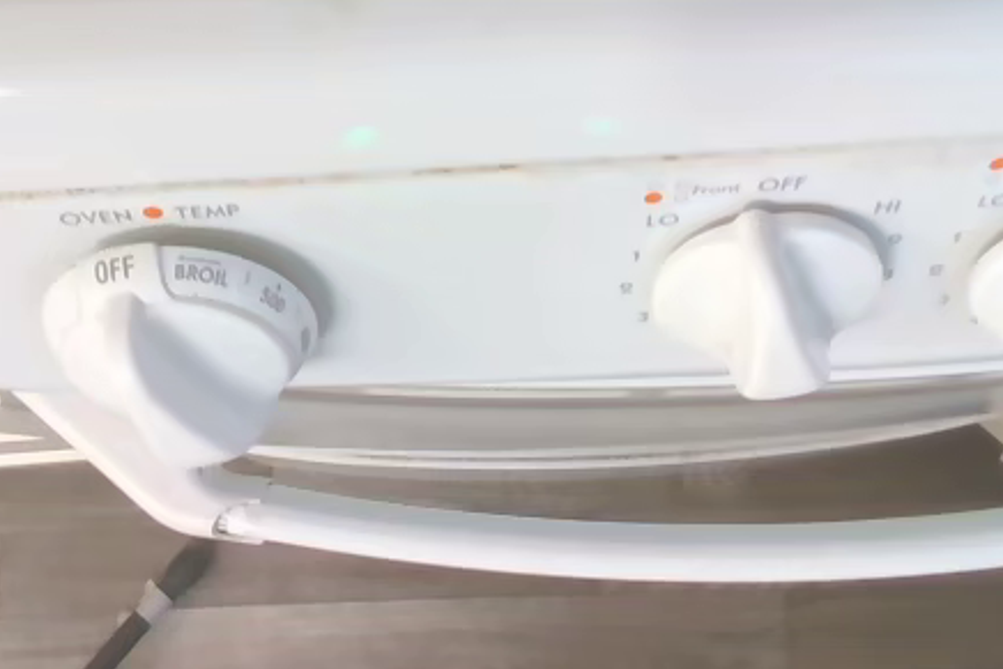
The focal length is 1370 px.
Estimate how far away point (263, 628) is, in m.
1.157
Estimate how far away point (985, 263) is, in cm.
30.2
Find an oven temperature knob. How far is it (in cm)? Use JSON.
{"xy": [162, 348], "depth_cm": 28.8}
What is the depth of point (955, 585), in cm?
114.6
